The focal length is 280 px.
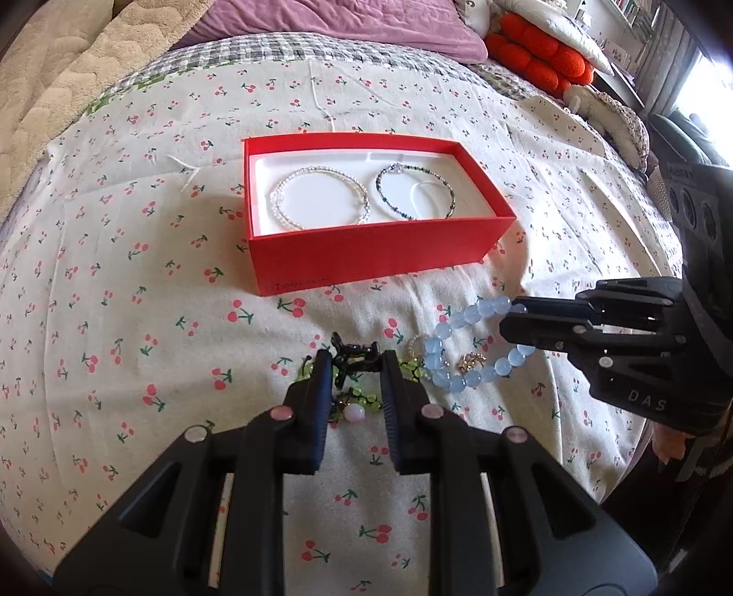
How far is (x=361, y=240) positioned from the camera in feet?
0.489

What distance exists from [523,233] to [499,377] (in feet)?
0.440

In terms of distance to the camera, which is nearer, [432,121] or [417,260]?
[417,260]

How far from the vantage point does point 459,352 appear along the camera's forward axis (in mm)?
180

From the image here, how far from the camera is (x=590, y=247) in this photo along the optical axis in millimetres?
270

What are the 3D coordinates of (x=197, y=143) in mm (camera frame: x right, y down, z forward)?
(-148, -137, 209)

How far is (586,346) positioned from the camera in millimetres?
95

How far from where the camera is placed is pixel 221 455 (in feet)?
0.204

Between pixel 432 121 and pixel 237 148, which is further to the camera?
pixel 432 121

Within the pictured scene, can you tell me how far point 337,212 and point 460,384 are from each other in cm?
13.4

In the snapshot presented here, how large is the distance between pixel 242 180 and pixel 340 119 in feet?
0.424

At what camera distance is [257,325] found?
6.11 inches

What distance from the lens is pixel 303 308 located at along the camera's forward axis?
17.2cm

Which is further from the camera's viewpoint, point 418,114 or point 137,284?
point 418,114

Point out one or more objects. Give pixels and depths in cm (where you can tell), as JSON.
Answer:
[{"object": "cherry-print bedspread", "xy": [138, 275], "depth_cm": 15.3}, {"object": "pearl bracelet", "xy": [321, 197]}, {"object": "red box", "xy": [367, 250], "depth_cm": 15.9}, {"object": "dark green bead bracelet", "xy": [415, 190]}, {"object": "blue bead bracelet", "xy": [458, 349]}]

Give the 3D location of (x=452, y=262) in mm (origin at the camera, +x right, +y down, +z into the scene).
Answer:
(76, -20, 207)

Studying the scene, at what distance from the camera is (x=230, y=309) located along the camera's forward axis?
0.154 m

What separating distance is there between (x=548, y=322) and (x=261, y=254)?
0.498ft
